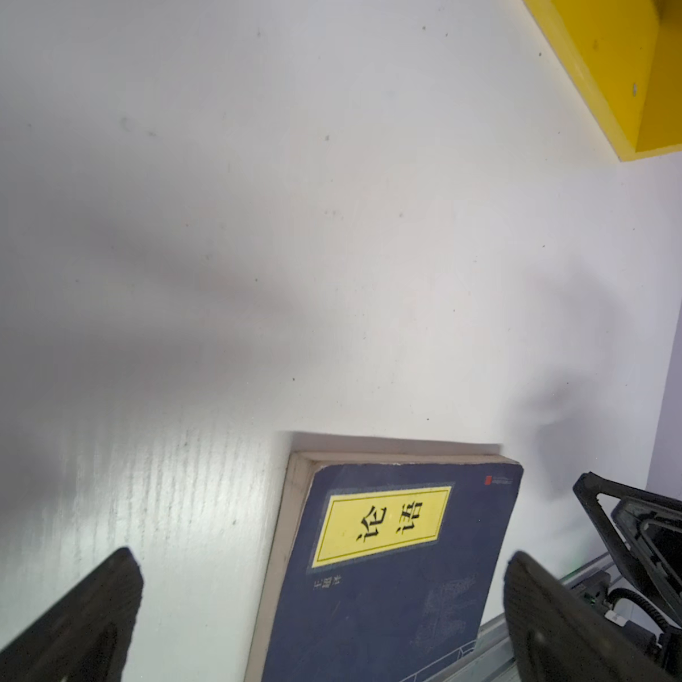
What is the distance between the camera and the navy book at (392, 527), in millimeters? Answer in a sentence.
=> It's about 193 mm away.
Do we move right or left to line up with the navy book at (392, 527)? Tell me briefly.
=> Right!
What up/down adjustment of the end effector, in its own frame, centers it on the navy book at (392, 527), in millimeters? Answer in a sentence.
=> Move the gripper 74 mm down.
